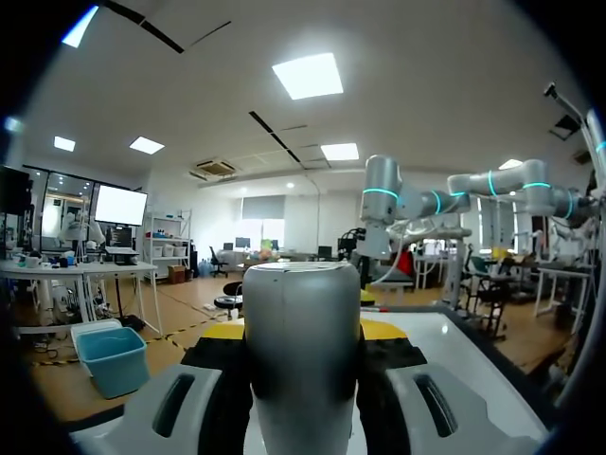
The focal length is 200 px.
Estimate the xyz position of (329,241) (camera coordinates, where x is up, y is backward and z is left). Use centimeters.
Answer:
(-16.6, -501.0, -53.4)

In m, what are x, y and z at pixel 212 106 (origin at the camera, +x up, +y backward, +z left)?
(1.576, -1.895, 1.171)

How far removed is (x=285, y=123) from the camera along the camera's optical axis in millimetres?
2454

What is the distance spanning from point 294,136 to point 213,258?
12.922 ft

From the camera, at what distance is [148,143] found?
2.351m

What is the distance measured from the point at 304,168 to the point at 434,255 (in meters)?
3.718

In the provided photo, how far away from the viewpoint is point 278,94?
182.6 cm

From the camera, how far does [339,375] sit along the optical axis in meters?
0.068

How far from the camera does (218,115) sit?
2.095 metres

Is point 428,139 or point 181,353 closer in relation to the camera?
point 181,353

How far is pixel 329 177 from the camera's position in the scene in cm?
440.5

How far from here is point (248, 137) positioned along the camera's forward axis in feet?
9.194

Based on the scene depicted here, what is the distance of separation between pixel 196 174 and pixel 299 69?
3.782 meters

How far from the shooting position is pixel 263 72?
57.34 inches

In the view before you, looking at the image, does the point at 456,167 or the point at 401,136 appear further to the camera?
the point at 456,167

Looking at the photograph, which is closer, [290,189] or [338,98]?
[338,98]

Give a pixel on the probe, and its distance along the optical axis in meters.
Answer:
(301,352), 0.066 meters

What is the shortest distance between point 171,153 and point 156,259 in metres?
2.186
